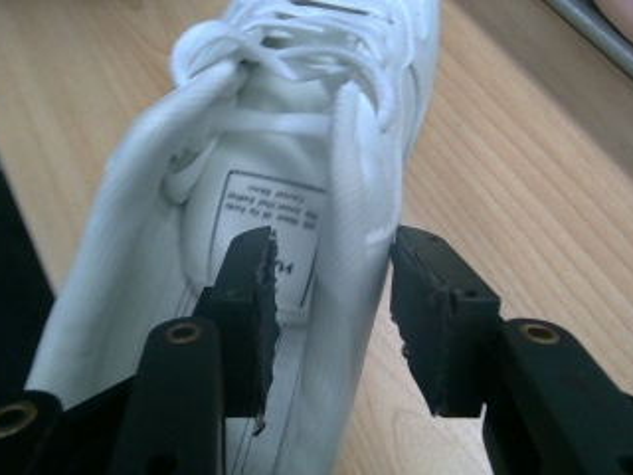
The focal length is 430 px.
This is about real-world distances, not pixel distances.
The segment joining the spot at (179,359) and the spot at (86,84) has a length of 0.214 m.
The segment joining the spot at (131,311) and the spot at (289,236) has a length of 0.049 m.
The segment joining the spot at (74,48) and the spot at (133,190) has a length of 0.186 m.
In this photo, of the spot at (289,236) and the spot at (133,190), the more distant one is the spot at (289,236).
